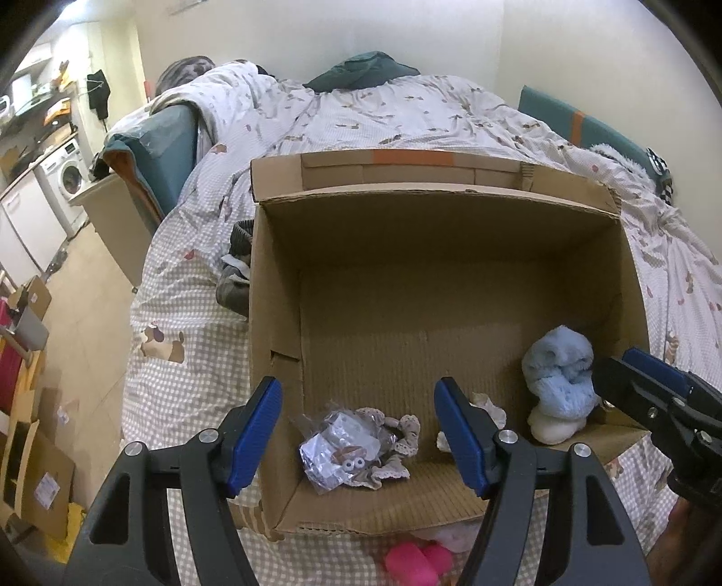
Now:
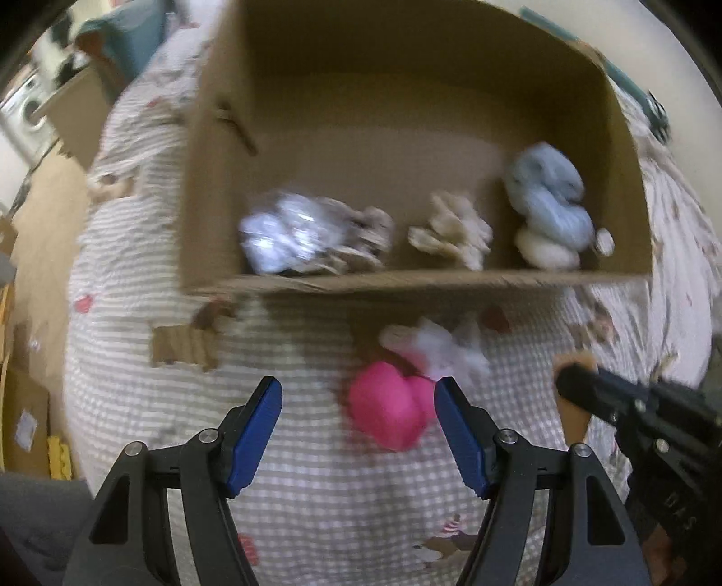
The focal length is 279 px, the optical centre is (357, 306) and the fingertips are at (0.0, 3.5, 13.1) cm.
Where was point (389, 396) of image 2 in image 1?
[413, 569]
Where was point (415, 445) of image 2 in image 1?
out of view
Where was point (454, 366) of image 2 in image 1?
[465, 541]
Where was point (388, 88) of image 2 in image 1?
[415, 281]
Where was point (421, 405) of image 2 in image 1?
[438, 571]
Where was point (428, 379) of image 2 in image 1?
[444, 548]
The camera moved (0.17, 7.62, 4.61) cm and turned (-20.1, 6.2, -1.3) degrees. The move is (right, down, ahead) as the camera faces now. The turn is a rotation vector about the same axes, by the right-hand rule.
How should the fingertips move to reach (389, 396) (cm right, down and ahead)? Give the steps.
Same point in image 1: (413, 569)
Lens distortion: too large to triangulate
Depth by eye ≈ 12.5 cm
Right of the camera ≈ 1.5 cm
Down from the camera ≈ 4.2 cm
From the fingertips = (right, down, depth) - fingertips = (1.5, 4.2, 12.5) - (0.0, 3.5, 13.1) = (1.5, 0.7, -0.6) cm
If I closed now, would that point be between the fingertips? yes
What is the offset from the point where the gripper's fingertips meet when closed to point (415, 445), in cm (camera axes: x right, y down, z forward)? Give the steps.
Same point in image 1: out of view, so can't triangulate
Depth by eye ≈ 14.0 cm
Right of the camera ≈ 3.3 cm
Down from the camera ≈ 7.8 cm
From the fingertips = (right, down, depth) - fingertips = (3.3, 7.8, 14.0) - (0.0, 3.5, 13.1) = (3.3, 4.3, 0.9) cm
If I closed now, would that point be between the fingertips? no
